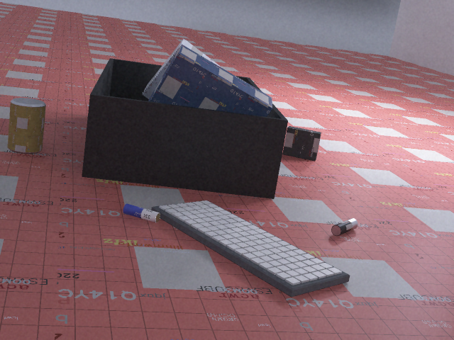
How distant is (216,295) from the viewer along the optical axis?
94.9 cm

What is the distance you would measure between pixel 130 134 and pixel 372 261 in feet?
1.758

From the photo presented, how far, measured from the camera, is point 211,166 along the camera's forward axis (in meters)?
1.400

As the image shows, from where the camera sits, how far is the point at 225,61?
3.864 m

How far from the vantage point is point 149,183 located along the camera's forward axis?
4.583 ft

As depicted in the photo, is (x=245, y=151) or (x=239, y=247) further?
(x=245, y=151)

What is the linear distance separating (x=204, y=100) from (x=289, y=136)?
0.460 meters

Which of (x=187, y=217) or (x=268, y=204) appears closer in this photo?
(x=187, y=217)

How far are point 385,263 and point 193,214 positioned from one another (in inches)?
13.55

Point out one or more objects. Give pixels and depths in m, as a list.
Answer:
- battery [344,227]: 1.270 m
- keyboard [252,248]: 1.097 m

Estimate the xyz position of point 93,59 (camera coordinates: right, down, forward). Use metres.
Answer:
(-0.605, -0.499, 3.081)

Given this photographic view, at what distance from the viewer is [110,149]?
136.9cm

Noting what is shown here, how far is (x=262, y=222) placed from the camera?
1.276 metres

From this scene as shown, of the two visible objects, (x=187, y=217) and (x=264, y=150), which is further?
(x=264, y=150)

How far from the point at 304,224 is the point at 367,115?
1.512m

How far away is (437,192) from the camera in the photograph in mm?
1701

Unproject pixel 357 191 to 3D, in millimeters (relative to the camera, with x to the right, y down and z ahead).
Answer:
(304, 51, 1592)

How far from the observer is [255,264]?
1041 mm
